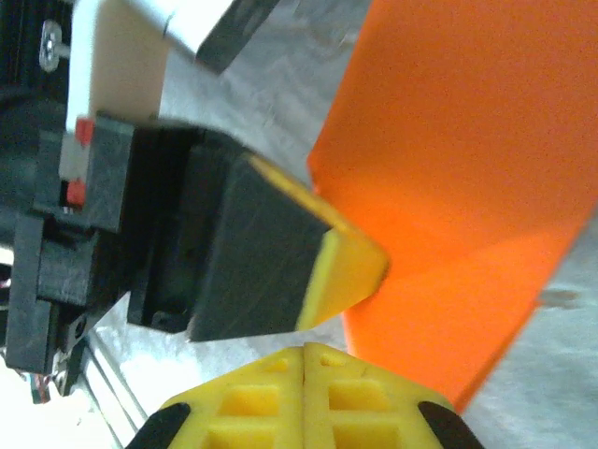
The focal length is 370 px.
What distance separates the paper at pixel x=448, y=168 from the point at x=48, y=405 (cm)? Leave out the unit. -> 44.9
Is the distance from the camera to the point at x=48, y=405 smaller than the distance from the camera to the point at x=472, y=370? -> No.
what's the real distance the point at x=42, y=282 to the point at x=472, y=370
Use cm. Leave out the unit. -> 12.5
